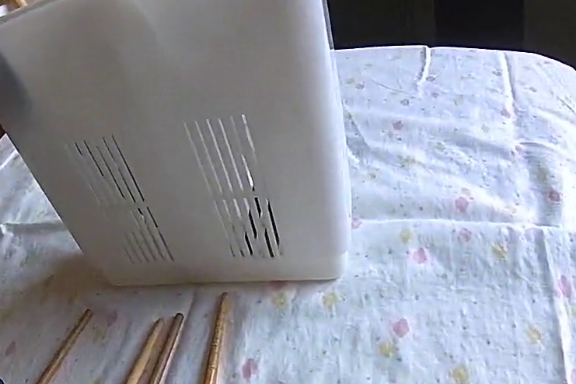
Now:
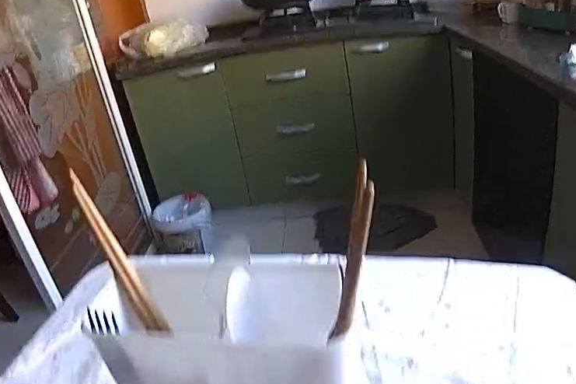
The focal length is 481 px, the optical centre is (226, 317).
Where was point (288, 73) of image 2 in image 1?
out of view
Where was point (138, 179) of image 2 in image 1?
hidden
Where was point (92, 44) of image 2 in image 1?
out of view
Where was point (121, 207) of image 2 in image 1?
hidden
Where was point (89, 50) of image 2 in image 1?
out of view
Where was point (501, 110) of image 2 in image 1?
out of view
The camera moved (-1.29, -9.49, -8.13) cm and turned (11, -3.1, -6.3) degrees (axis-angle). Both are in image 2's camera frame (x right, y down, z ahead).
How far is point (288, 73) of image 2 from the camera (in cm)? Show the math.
Same point in image 1: out of view, so can't triangulate
Depth by eye ≈ 159.4 cm
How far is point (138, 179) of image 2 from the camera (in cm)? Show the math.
Same point in image 1: hidden, so can't triangulate
Depth by eye ≈ 191.9 cm
